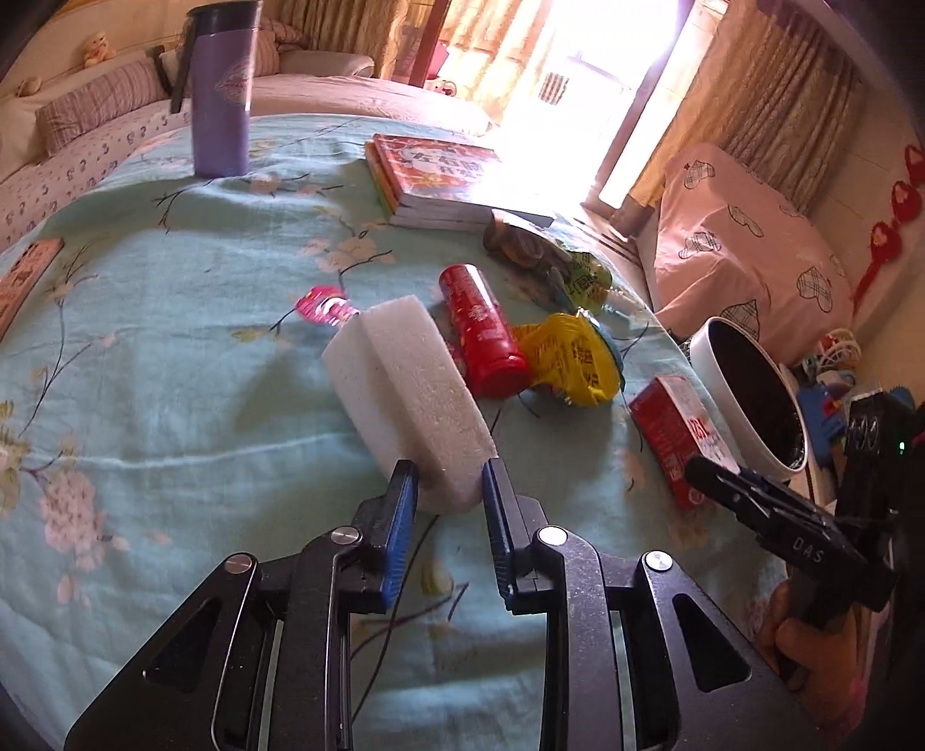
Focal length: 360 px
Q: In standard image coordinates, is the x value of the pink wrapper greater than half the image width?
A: No
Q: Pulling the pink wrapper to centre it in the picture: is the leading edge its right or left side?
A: Right
